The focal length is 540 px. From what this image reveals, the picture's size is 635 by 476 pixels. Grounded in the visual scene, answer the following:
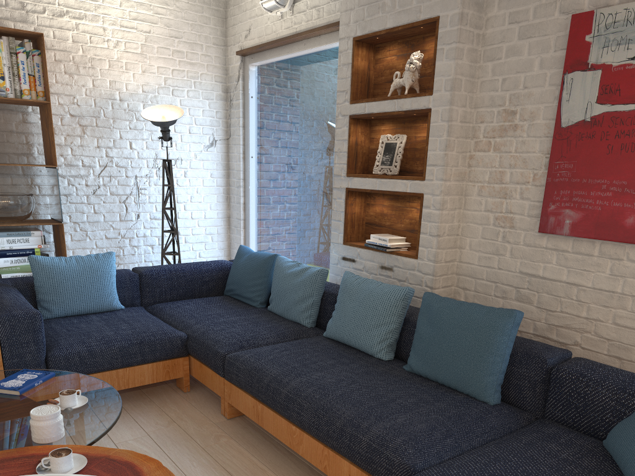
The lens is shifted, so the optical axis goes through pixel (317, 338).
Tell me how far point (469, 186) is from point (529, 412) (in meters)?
1.32

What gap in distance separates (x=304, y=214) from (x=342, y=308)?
1.61 meters

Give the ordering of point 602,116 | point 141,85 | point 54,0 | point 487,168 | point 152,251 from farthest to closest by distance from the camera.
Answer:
1. point 152,251
2. point 141,85
3. point 54,0
4. point 487,168
5. point 602,116

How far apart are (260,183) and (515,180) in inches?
105

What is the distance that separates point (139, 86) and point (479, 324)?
3609 millimetres

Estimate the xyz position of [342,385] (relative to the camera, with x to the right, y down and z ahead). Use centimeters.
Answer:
(12, 21, 249)

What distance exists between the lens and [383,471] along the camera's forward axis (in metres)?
2.00

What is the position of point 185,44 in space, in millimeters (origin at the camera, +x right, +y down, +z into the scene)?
(-1120, -2492, 4574)

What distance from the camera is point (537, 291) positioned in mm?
2757

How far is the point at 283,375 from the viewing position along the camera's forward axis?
2.63 m

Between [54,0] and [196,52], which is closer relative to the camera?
[54,0]

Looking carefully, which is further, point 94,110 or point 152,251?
point 152,251

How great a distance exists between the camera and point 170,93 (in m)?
4.61

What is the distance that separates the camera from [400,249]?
3323 mm

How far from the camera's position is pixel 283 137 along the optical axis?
449cm

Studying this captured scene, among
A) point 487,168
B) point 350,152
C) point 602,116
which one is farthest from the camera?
point 350,152

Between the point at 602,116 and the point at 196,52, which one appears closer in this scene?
the point at 602,116

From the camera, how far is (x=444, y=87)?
2.81 metres

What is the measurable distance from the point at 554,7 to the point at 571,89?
0.40 meters

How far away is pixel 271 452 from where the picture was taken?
8.95ft

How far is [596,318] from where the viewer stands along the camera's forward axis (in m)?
2.54

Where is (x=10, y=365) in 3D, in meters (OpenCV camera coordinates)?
(-1.56, 0.14, 2.74)

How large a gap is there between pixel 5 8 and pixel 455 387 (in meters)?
4.01
